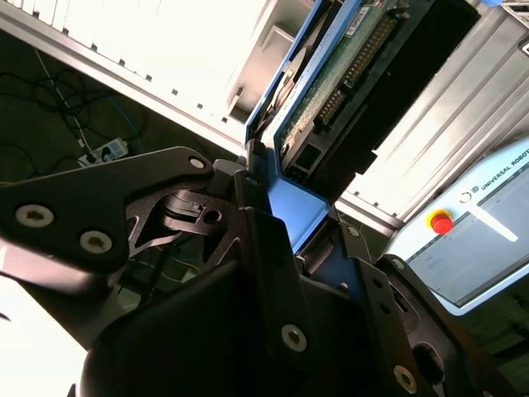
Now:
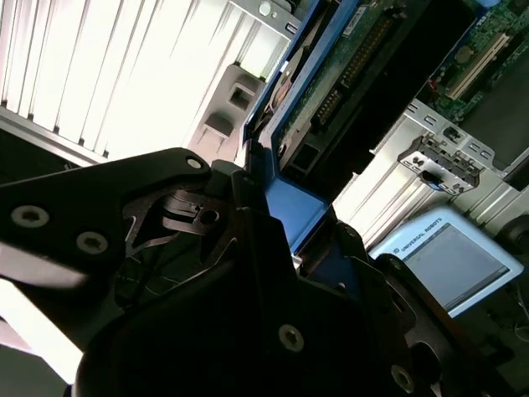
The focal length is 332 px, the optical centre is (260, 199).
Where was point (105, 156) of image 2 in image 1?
[148, 79]
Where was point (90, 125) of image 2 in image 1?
[135, 40]
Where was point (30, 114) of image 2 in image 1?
[65, 28]
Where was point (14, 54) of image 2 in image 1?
out of view
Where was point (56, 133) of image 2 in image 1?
[93, 50]
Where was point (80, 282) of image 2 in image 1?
on the gripper
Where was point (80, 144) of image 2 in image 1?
[121, 64]
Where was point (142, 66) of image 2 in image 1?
out of view
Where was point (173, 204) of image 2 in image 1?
moved
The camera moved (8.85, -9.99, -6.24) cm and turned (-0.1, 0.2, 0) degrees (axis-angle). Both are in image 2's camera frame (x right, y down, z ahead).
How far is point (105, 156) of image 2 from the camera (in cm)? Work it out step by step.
Match in image 1: (148, 79)
Lens distortion: small
Corrected for the turn = (148, 79) rotated by (0.1, -0.2, 0) degrees = (147, 78)
Disparity in y = 78 - 156 = -78 px
Pixels from centre = 78 - 199 = -121 px
Depth = (focal length × move down - pixels from centre × move ahead) / disparity = (332 × (-9.99) - (-121) × (-6.24)) / (-78) = (-3316.68 - 755.04) / (-78) = -4071.72 / (-78) = 52.2 cm
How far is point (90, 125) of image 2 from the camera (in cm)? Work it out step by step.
Match in image 1: (135, 40)
Lens distortion: small
Corrected for the turn = (135, 40) rotated by (0.1, -0.2, 0) degrees = (134, 39)
Disparity in y = 39 - 125 = -86 px
Pixels from centre = 39 - 199 = -160 px
Depth = (focal length × move down - pixels from centre × move ahead) / disparity = (332 × (-9.99) - (-160) × (-6.24)) / (-86) = (-3316.68 - 998.4) / (-86) = -4315.08 / (-86) = 50.2 cm
